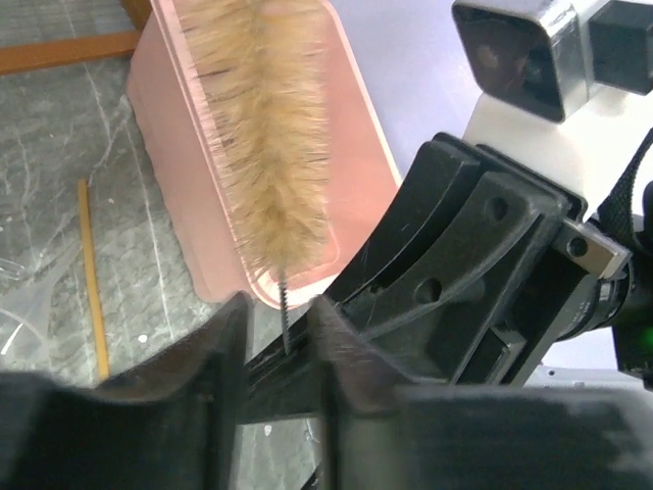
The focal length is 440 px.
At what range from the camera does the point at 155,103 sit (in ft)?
1.243

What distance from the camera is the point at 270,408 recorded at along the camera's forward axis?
14.9 cm

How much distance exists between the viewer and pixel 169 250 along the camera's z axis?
42.6 cm

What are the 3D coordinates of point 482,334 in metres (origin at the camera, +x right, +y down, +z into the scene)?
(0.053, 0.031, 0.154)

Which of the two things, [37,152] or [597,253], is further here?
[37,152]

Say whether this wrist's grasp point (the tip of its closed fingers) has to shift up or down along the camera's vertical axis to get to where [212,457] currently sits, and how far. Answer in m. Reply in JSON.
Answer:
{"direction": "down", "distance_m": 0.024}

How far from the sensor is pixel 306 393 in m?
0.154

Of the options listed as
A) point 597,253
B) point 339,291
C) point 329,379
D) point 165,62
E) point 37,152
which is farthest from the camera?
point 37,152

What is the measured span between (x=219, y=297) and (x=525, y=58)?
309 millimetres

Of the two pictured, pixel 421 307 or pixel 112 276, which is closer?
pixel 421 307

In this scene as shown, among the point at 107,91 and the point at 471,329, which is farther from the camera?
the point at 107,91

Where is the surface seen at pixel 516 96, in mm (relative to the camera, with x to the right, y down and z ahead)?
(64, -50, 154)

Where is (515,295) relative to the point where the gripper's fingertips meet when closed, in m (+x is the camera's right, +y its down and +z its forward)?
(0.080, -0.001, 0.004)

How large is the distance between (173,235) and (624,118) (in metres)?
0.381

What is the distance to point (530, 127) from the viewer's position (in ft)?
0.510

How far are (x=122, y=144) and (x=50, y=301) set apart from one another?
0.167 metres

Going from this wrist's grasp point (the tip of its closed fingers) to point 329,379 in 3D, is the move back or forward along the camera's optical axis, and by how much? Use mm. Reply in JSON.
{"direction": "back", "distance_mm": 67}

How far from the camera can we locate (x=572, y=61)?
5.17 inches

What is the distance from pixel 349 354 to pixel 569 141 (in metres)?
0.109

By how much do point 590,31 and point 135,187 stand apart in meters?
0.391

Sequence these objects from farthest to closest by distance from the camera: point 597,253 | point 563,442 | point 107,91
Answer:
point 107,91 > point 597,253 > point 563,442

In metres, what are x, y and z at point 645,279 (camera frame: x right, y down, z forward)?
(0.134, 0.015, 0.194)

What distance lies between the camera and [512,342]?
6.07 inches

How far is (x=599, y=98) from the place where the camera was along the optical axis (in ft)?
0.466

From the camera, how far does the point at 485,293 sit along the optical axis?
0.149m

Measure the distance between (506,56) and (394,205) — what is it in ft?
0.197

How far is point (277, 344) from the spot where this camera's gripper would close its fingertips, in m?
0.020
